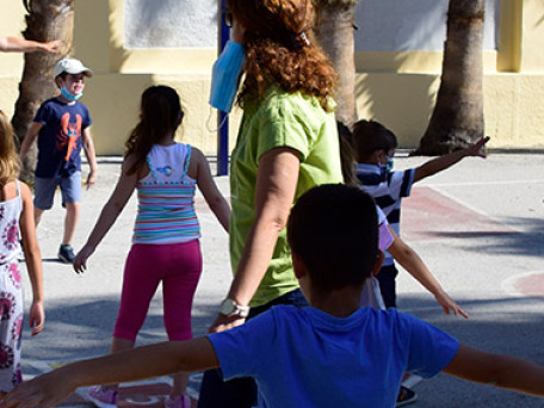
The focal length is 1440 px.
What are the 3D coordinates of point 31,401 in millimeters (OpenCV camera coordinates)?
(-486, 399, 2886)

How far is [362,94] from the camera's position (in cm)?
1857

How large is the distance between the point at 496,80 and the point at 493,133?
0.70 m

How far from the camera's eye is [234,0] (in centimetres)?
449

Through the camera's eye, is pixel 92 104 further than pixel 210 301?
Yes

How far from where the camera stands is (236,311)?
13.4 feet

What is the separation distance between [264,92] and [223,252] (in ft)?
22.0

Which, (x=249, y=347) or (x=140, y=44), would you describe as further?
(x=140, y=44)

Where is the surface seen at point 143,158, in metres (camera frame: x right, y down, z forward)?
(-0.58, -0.21, 6.50)

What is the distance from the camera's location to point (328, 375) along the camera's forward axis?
3264 millimetres

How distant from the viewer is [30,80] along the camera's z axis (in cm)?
1429

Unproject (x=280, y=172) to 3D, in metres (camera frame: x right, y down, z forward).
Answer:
(0.03, -0.09, 4.28)

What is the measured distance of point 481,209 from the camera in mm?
13530

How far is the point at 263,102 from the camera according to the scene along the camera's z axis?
439cm

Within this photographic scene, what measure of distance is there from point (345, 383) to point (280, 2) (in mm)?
1530

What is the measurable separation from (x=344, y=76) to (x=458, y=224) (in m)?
4.64

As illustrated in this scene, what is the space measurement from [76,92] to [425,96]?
9102mm

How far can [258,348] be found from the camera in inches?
128

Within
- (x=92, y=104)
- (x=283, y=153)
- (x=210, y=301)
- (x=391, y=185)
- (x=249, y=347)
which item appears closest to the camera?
(x=249, y=347)

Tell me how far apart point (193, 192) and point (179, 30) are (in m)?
11.5

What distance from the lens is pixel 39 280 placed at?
5.94 m

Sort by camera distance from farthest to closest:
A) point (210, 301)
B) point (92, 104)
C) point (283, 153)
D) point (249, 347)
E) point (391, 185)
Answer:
point (92, 104), point (210, 301), point (391, 185), point (283, 153), point (249, 347)

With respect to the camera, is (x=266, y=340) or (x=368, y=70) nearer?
(x=266, y=340)
